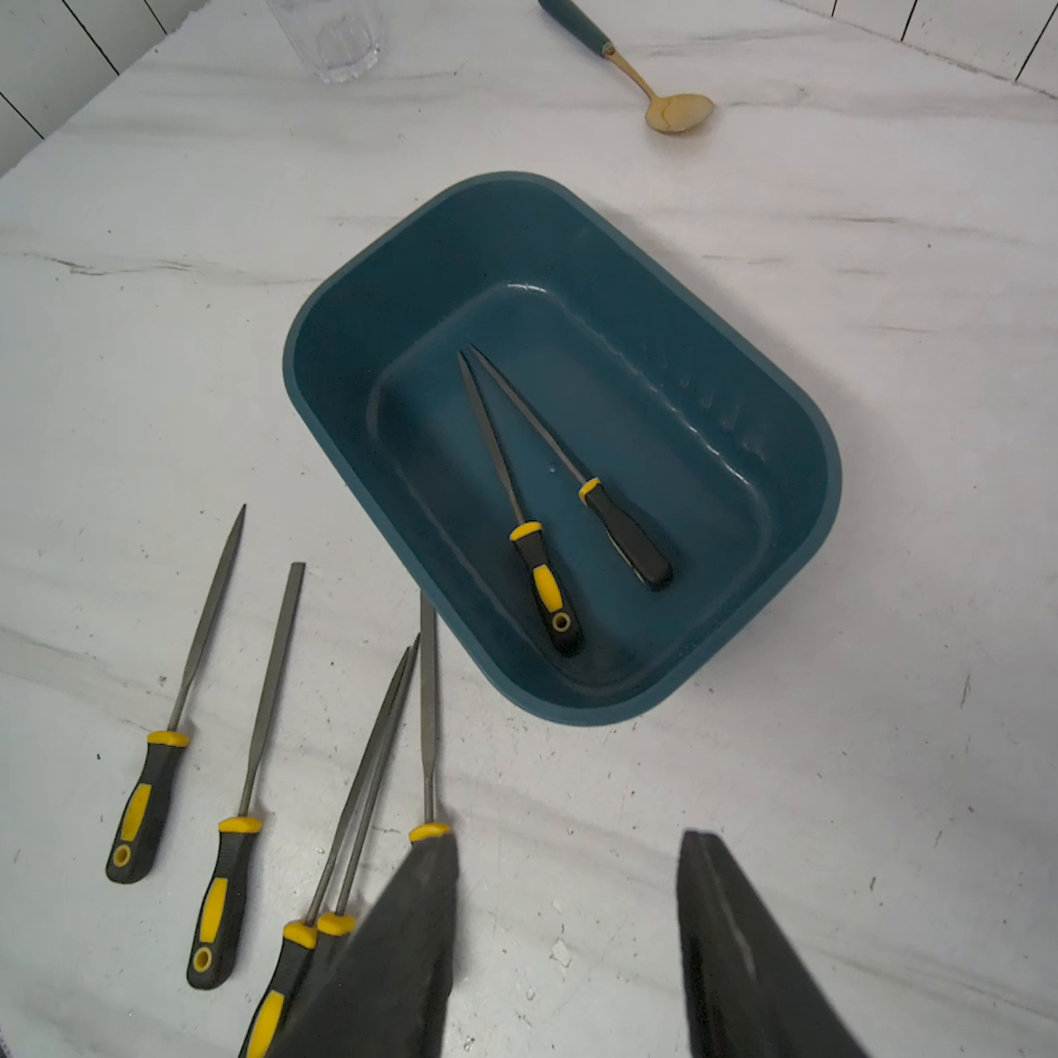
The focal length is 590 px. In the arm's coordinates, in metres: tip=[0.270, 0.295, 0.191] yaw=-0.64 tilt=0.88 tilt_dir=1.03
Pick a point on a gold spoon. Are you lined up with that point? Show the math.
Gold spoon: pixel (674, 112)
Where the gripper would land if it went straight down: (618, 828)
Gap right in the image: about 0.045 m
Gap up in the image: about 0.400 m
Image right, in the arm's axes = (cos(yaw), sin(yaw)) = (cos(-0.64), sin(-0.64)) = (0.802, -0.597)
Image up, in the arm's axes = (-sin(yaw), cos(yaw)) = (0.597, 0.802)
Move = gap right * image right + gap up * image up = 0.045 * (0.802, -0.597) + 0.400 * (0.597, 0.802) = (0.275, 0.294) m
Target = tip + move = (0.270, 0.295) + (0.275, 0.294) = (0.545, 0.589) m
Length of the move = sqrt(0.275^2 + 0.294^2) = 0.403 m
Lined up (within 0.02 m)? 0.403 >= 0.02, so no
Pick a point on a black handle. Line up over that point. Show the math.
Black handle: pixel (140, 828)
Where the gripper would land if it went straight down: (618, 828)
Gap right in the image: about -0.216 m
Gap up in the image: about -0.003 m
Image right, in the arm's axes = (cos(yaw), sin(yaw)) = (cos(-0.64), sin(-0.64)) = (0.802, -0.597)
Image up, in the arm's axes = (-sin(yaw), cos(yaw)) = (0.597, 0.802)
Move = gap right * image right + gap up * image up = -0.216 * (0.802, -0.597) + (-0.003) * (0.597, 0.802) = (-0.175, 0.127) m
Target = tip + move = (0.270, 0.295) + (-0.175, 0.127) = (0.095, 0.422) m
Length of the move = sqrt((-0.175)^2 + 0.127^2) = 0.216 m
Lined up to begin with (within 0.02 m)? 0.216 >= 0.02, so no
